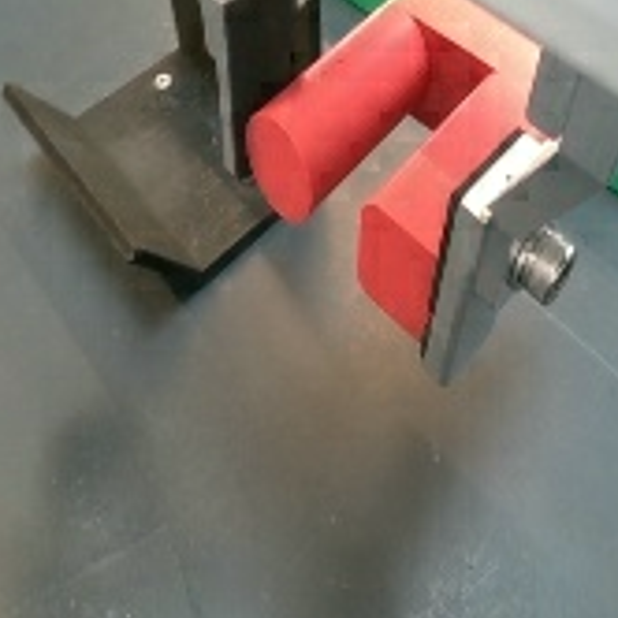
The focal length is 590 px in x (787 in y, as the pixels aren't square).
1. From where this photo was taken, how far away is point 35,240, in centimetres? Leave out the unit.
28.9
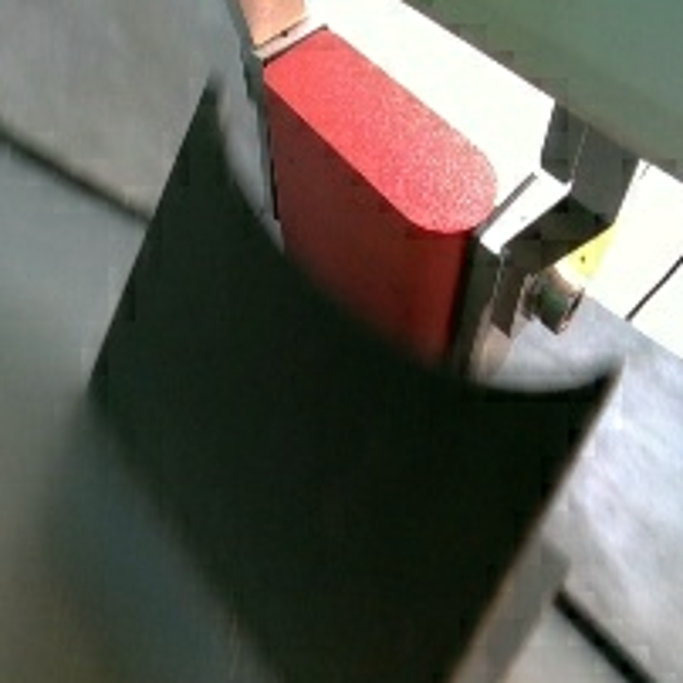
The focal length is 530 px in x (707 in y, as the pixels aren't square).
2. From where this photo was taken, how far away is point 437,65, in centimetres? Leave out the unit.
66.3
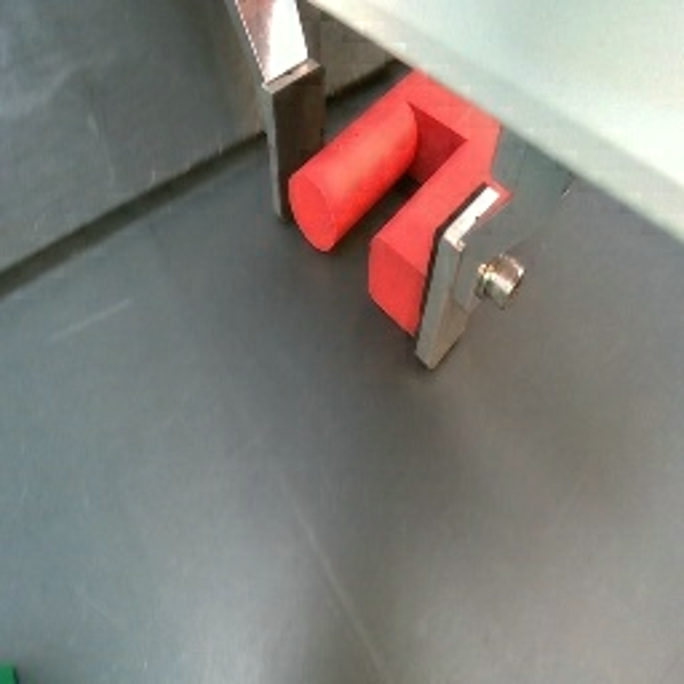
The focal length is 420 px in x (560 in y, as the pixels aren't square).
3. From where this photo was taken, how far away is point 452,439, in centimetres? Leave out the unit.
12.6
